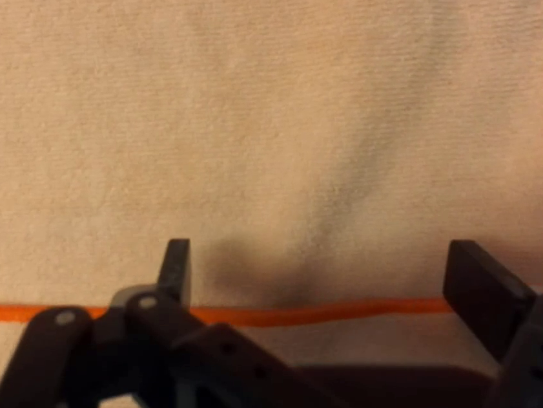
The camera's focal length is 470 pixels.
Q: What distance is pixel <401, 8> from the camera at? Tell me briefly.
A: The depth is 0.172 metres.
Q: What's the z-distance of pixel <340, 289> from the camera? Tell me briefly.
A: I'd say 0.185 metres.
Q: I'm wondering how far pixel <175, 346> is from pixel <401, 8>. Tell me briefly.
A: I get 0.141 metres.
Q: From where the camera sits, does pixel <8, 404> lie nearer than pixel <146, 44>? (yes/no)
A: Yes
Q: Looking at this photo, what's the depth of pixel <175, 346>? Tell me briefly.
A: It's roughly 0.094 metres from the lens.
